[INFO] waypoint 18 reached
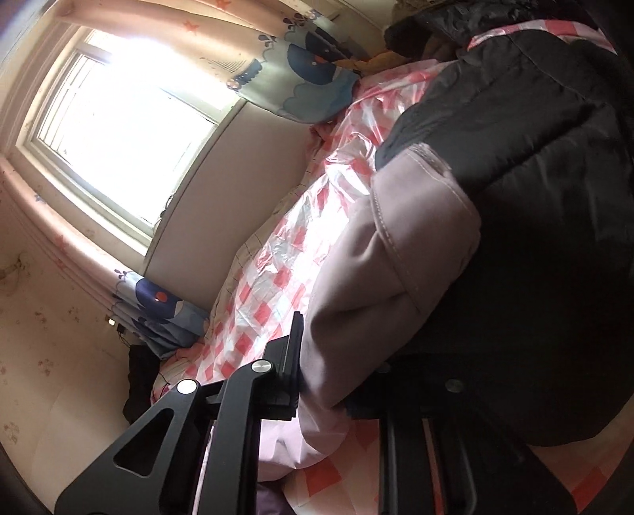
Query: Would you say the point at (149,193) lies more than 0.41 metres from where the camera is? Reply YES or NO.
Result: YES
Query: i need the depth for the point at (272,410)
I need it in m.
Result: approx. 0.065 metres
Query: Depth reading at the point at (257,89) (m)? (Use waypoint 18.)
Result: approx. 0.746 metres
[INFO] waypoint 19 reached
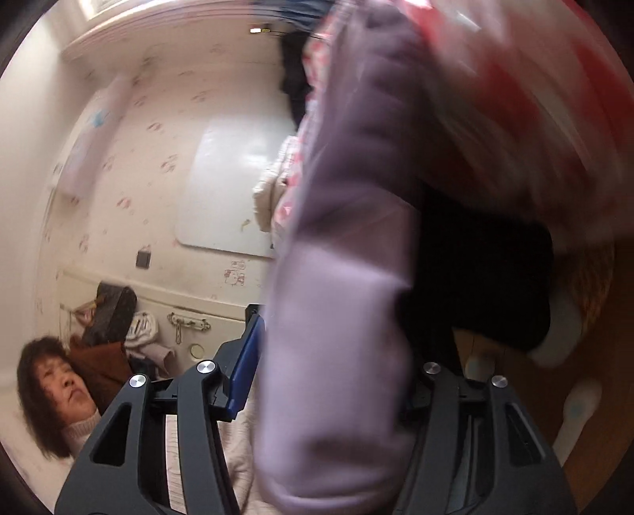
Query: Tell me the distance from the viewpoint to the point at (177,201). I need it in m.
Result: approx. 1.142 metres
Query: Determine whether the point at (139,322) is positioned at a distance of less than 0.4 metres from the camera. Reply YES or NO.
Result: NO
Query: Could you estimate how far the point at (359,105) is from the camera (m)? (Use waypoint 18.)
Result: approx. 0.565 metres
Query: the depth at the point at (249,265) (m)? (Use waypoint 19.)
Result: approx. 1.169 metres
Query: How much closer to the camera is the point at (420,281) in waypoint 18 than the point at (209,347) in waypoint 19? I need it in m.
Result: 1.035 metres
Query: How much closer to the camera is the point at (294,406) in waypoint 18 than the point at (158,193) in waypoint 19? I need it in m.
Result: 1.070 metres
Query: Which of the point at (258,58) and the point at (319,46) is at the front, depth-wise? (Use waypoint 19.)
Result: the point at (319,46)
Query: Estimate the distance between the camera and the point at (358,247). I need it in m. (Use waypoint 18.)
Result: approx. 0.071 metres
